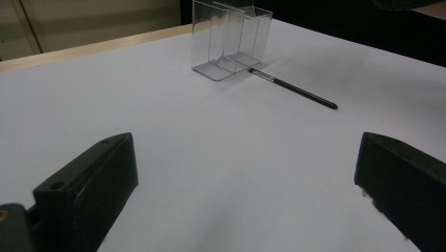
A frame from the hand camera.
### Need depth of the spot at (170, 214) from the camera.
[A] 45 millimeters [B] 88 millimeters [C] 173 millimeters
C

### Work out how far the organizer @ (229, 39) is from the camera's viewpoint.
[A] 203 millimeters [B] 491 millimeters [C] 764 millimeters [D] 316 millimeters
D

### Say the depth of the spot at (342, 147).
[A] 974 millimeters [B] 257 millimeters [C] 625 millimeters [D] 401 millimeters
B

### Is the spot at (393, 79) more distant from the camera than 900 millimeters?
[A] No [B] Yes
A

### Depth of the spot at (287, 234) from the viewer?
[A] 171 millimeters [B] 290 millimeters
A

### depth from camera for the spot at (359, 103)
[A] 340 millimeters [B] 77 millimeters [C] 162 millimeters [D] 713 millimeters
A

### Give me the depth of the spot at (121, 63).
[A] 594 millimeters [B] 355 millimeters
B

